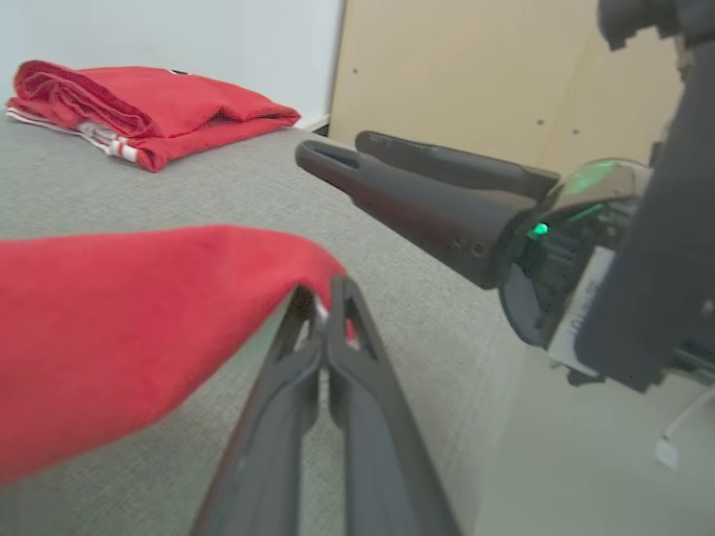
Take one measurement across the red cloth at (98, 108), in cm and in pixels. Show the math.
Real size ~ 20.3 cm
Edge pixels: (15, 93), (249, 137)
Apparent size = sqrt((249 - 15)**2 + (137 - 93)**2) = 238 px
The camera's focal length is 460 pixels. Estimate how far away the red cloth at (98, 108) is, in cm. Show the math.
Distance = focal length * real size / apparent size = 460 * 20.3 / 238 = 39.2 cm
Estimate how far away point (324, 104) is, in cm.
135.4
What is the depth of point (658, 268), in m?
0.097
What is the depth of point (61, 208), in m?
0.282
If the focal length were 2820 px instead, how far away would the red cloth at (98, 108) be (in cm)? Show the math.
Distance = focal length * real size / apparent size = 2820 * 20.3 / 238 = 240.5 cm
